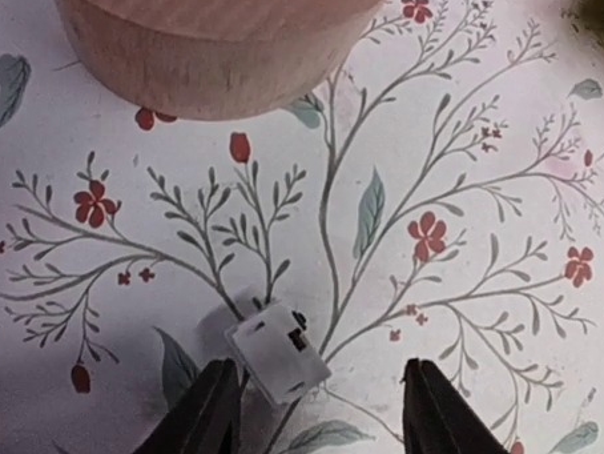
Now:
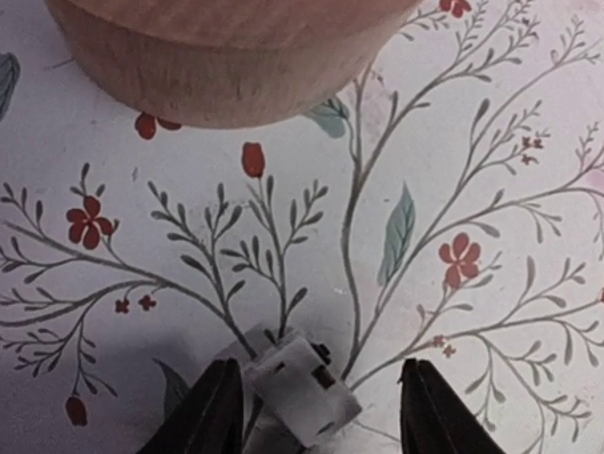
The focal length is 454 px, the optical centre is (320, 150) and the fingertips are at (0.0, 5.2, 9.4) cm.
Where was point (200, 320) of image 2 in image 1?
[194, 290]
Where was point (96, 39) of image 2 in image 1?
[110, 37]
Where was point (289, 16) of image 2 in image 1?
[271, 15]
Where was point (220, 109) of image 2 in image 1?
[211, 101]
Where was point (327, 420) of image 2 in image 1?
[299, 379]
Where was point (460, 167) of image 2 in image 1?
[425, 153]
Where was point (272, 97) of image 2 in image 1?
[256, 89]
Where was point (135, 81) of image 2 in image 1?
[139, 75]
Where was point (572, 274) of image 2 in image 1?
[535, 251]
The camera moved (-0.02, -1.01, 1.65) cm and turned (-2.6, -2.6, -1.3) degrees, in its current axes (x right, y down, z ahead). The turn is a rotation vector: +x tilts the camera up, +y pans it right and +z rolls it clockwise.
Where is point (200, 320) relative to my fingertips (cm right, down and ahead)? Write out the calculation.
In image 1: (194, 290)
Lens distortion: too large to triangulate
Depth by eye: about 10.6 cm
Right of the camera: about -3.0 cm
Down from the camera: about 4.3 cm
Offset = (right, down, depth) - fingertips = (-3.0, 4.3, 10.6) - (0.0, 5.2, 9.4) = (-3.0, -0.9, 1.2) cm
Between the fingers? maybe
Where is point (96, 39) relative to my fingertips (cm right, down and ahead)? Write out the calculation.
In image 1: (110, 37)
Lens distortion: large, but it mostly cancels out here
With the camera's turn undone = (110, 37) rotated by (2.6, 2.6, 1.3) degrees = (135, 13)
Disparity in x = 135 - 96 = 39 px
Pixels from centre = 135 - 320 = -185 px
Depth = (focal length * move right - pixels from centre * move ahead) / disparity = (454 * (-0.02) - (-185) * 1.65) / 39 = (-9.08 - (-305.25)) / 39 = 296.17 / 39 = 7.6 cm
Right of the camera: about -4.2 cm
Down from the camera: about -2.1 cm
Offset = (right, down, depth) - fingertips = (-4.2, -2.1, 7.6) - (0.0, 5.2, 9.4) = (-4.2, -7.3, -1.8) cm
Between the fingers? no
